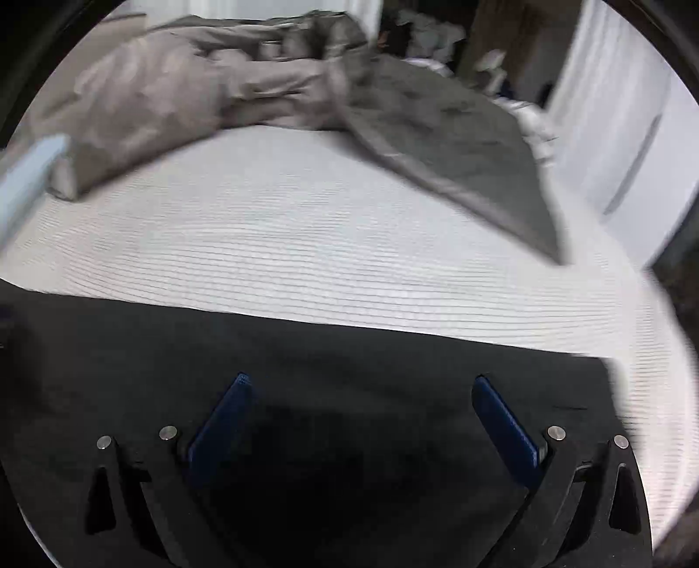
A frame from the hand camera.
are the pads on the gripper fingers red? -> No, they're blue
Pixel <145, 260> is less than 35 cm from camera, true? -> Yes.
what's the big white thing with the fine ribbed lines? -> A covered mattress
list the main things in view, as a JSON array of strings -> ["gripper fingers", "black cloth", "white ribbed mattress cover", "grey comforter", "light blue object at left edge"]
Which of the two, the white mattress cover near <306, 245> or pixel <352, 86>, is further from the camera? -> Pixel <352, 86>.
